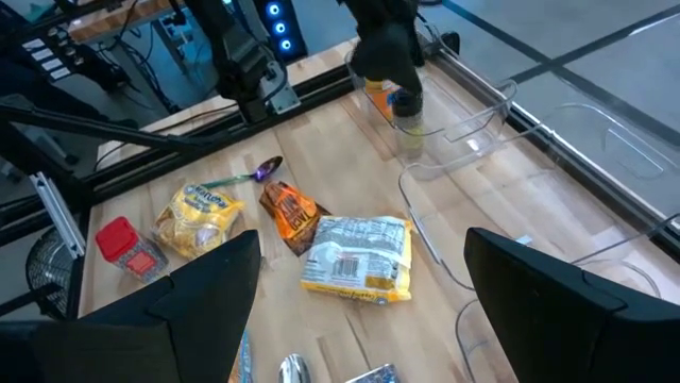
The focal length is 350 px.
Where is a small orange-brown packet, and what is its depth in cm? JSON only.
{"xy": [295, 213], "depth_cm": 51.8}
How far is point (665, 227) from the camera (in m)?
0.391
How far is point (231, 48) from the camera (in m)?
0.547
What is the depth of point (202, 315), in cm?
7.1
